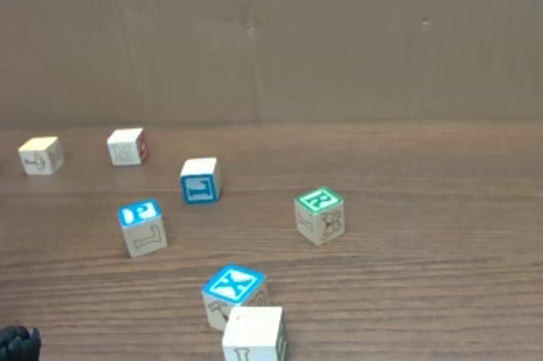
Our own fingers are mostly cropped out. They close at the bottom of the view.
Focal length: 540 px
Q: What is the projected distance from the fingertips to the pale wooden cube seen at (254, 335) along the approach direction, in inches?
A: approx. 6.3 inches
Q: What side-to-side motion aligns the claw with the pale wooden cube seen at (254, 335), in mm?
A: left by 40 millimetres
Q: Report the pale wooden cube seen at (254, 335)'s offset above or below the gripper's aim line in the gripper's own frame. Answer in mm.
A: down by 142 millimetres
